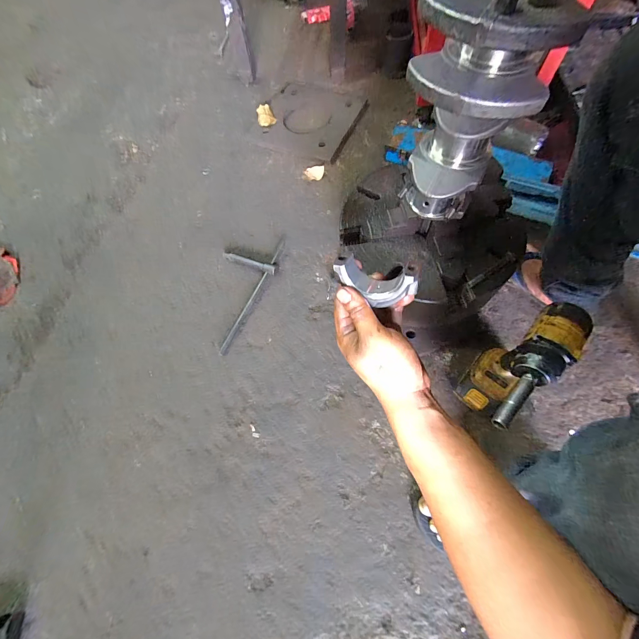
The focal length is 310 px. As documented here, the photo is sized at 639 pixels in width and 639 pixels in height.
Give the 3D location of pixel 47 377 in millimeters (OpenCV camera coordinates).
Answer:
(-628, 134, 718)

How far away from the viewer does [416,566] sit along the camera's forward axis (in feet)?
1.677

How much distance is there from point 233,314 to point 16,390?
0.516 m

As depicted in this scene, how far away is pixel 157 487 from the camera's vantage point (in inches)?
23.45

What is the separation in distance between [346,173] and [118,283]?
0.689 m

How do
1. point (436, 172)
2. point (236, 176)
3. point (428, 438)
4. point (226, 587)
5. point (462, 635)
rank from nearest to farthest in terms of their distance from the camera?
1. point (428, 438)
2. point (436, 172)
3. point (462, 635)
4. point (226, 587)
5. point (236, 176)

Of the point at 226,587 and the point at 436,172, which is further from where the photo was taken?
the point at 226,587

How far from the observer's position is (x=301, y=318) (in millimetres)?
724

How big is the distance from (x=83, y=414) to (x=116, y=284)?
0.328 m

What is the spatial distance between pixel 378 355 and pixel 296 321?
45.8 centimetres

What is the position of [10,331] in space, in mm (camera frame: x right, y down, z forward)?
(-757, 29, 763)

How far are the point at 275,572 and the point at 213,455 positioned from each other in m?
0.225

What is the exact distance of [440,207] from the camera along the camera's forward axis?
1.292 feet

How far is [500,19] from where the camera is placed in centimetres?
22.4

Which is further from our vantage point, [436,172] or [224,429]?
[224,429]

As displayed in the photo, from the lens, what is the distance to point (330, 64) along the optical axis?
1.104 m

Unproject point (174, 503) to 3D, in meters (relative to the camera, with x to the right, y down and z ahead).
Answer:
(-0.271, 0.343, 0.579)

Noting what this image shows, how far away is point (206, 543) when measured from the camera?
0.549m

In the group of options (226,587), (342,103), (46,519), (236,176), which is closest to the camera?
(226,587)

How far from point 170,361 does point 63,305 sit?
34.8 centimetres

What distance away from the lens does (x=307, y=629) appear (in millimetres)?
493

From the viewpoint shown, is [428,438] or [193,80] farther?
[193,80]

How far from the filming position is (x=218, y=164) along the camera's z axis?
921mm
